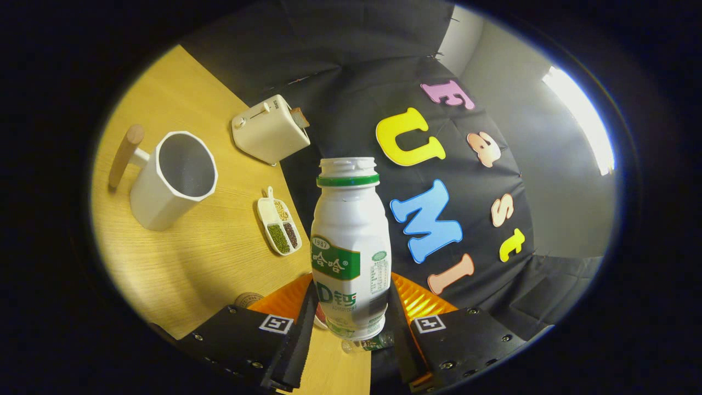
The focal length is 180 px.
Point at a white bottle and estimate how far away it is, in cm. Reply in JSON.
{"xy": [351, 236], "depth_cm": 10.0}
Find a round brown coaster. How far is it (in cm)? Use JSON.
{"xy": [248, 300], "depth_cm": 23.4}
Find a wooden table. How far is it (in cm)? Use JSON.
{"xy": [220, 269], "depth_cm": 22.6}
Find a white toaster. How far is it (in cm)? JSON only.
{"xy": [270, 129], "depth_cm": 50.4}
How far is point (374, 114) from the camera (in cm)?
89.9
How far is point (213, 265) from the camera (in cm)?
21.5
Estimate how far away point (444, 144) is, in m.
0.852
